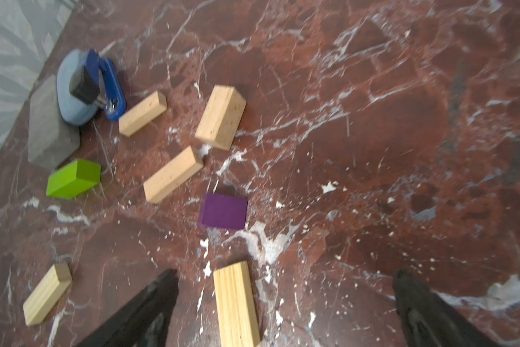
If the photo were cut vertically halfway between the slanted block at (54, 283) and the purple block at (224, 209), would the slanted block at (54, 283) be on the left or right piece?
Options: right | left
left
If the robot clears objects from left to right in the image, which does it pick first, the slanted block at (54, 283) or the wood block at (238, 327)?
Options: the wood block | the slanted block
the slanted block
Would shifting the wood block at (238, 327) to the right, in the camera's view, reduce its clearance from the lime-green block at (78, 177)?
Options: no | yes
no
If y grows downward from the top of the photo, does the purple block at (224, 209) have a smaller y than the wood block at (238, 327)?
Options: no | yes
yes
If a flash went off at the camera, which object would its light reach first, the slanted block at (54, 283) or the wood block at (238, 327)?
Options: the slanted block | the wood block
the wood block
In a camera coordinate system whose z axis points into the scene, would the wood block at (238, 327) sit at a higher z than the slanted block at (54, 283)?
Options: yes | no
no
